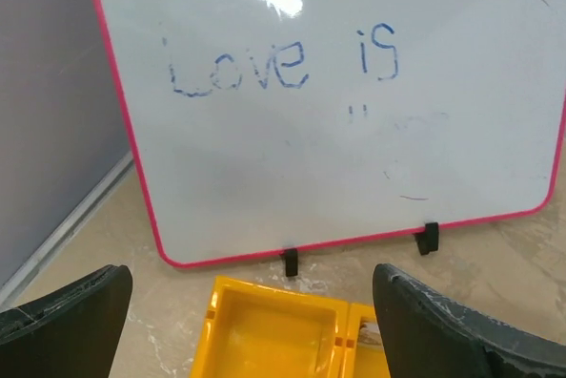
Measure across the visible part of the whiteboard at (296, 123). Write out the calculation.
Actual size ≈ 41.7 cm
Endpoints: (126, 123), (565, 123)
Apparent size = 565 − 126 = 439 px
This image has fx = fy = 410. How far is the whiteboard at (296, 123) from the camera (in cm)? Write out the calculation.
Distance = focal length × actual size ÷ apparent size = 410 × 41.7 ÷ 439 = 38.9 cm
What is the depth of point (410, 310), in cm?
11.0
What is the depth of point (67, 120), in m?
0.422
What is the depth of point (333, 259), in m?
0.452
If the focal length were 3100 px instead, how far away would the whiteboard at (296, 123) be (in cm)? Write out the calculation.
Distance = focal length × actual size ÷ apparent size = 3100 × 41.7 ÷ 439 = 294.5 cm
